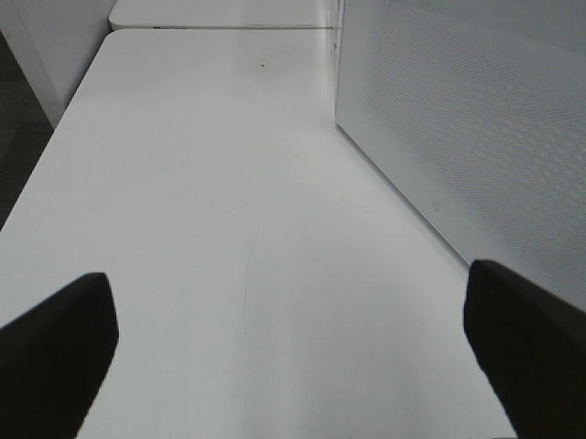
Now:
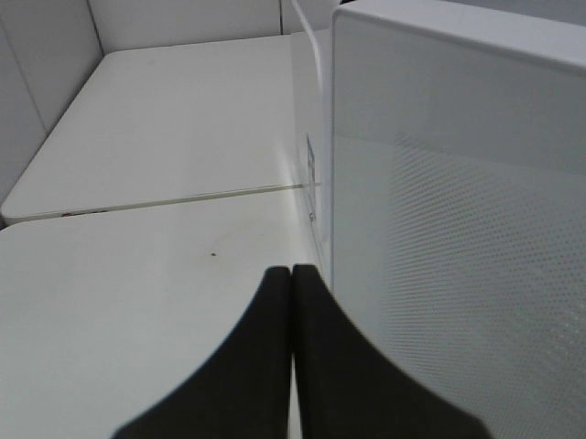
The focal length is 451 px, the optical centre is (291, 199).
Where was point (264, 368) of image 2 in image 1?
on the gripper
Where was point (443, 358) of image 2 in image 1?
[389, 106]
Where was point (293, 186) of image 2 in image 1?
[326, 27]
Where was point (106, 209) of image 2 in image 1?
[185, 28]
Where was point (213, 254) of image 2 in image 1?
[263, 65]
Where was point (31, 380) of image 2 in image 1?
[148, 118]
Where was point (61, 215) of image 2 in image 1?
[153, 27]
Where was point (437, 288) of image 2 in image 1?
[390, 62]
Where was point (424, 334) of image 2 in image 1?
[381, 94]
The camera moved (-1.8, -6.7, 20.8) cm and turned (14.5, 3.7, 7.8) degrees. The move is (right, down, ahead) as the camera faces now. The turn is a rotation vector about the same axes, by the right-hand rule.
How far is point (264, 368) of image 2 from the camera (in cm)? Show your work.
Match in image 1: it moves with the camera, so can't triangulate
Depth by eye ≈ 7.3 cm
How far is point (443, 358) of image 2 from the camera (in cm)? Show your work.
Match in image 1: (389, 106)
Lens distortion: small
Without the rotation = (389, 106) rotated by (-14.5, -3.7, -7.8) degrees = (352, 211)
Disparity in y = 211 − 358 = -147 px
Pixels from centre = 211 − 199 = 12 px
Depth = (focal length × move down − pixels from centre × move ahead) ÷ disparity = (451 × (-6.7) − 12 × 20.8) ÷ (-147) = (-3021.7 − 249.6) ÷ (-147) = -3271.3 ÷ (-147) = 22.3 cm
